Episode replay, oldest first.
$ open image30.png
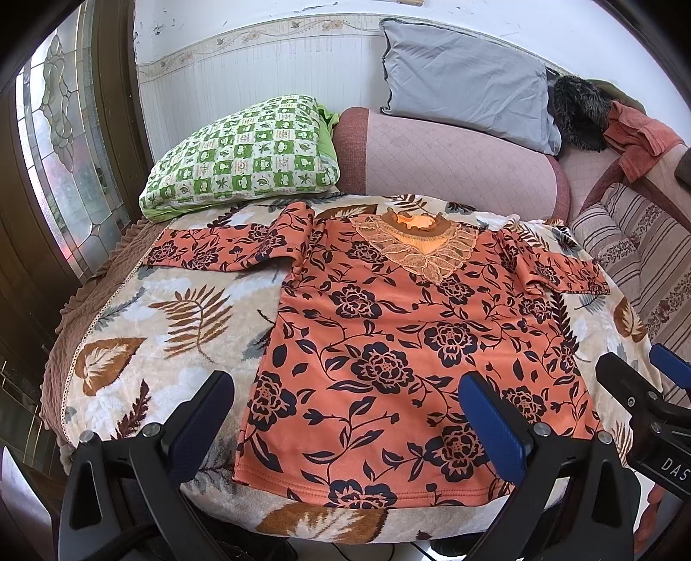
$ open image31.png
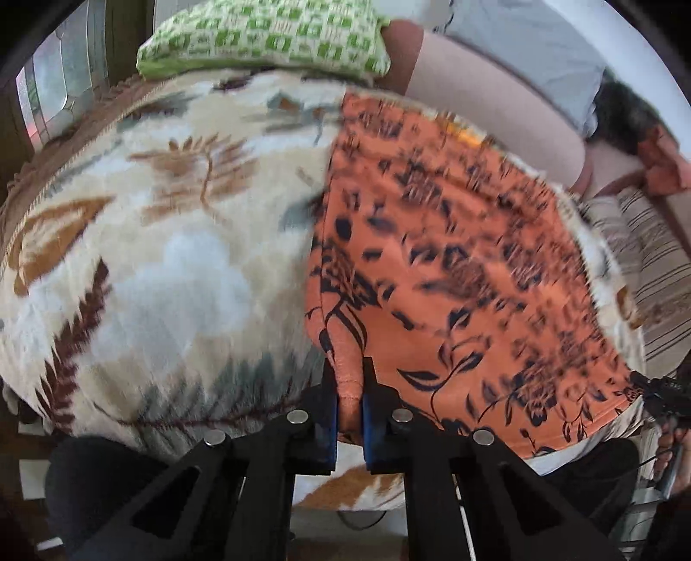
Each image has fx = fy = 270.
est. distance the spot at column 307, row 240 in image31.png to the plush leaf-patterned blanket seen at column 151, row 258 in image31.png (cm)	13
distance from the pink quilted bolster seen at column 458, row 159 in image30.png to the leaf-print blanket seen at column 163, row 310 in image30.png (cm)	78
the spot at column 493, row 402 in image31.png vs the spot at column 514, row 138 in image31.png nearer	spot at column 493, row 402 in image31.png
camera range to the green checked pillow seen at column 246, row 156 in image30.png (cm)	52
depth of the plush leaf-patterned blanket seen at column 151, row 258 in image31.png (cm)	16
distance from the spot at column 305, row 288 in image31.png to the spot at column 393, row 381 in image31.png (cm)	9
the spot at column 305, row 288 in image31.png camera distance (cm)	19
